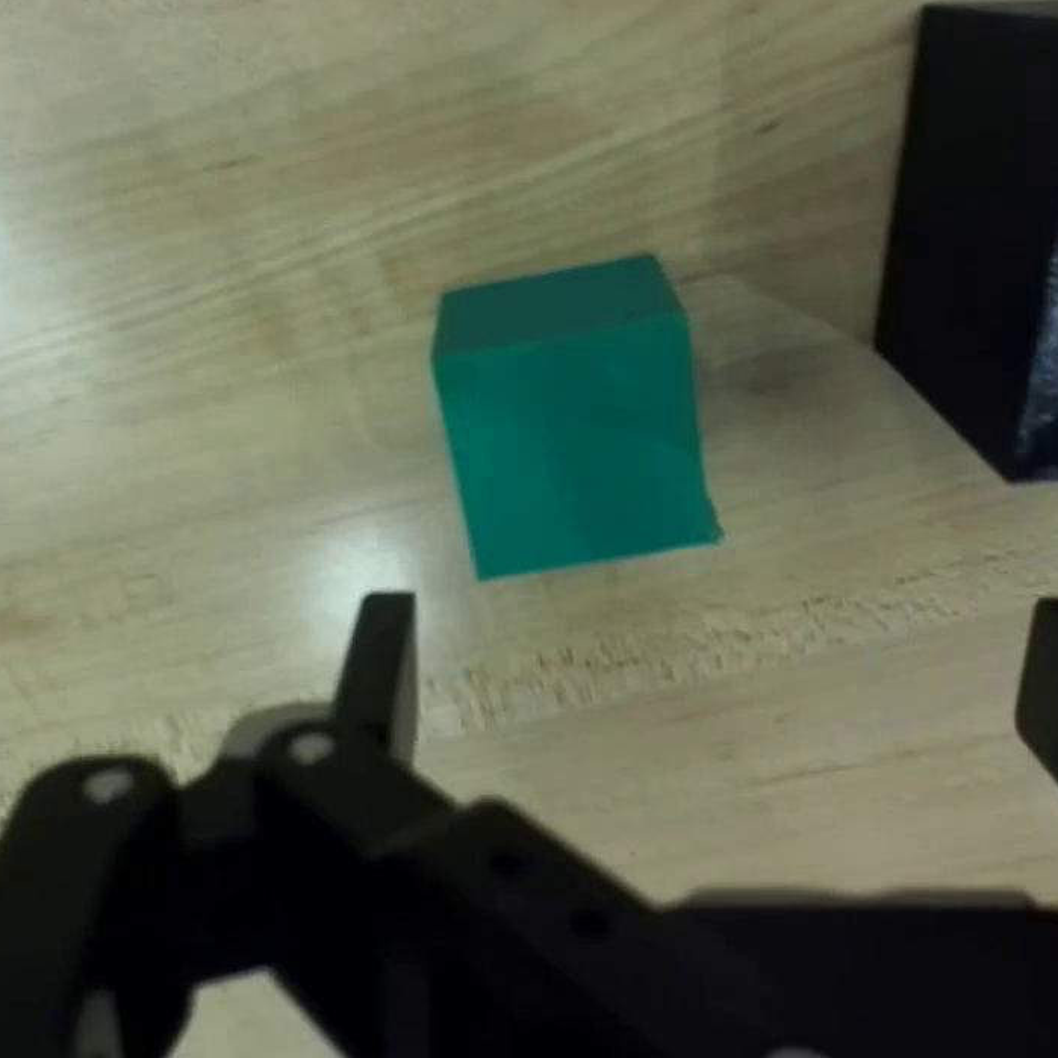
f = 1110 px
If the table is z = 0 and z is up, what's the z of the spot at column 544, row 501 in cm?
4.7
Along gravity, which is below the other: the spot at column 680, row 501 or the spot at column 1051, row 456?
spot at column 680, row 501
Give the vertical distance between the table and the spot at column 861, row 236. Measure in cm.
0.0
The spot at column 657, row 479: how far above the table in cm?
4.7
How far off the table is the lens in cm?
22.5
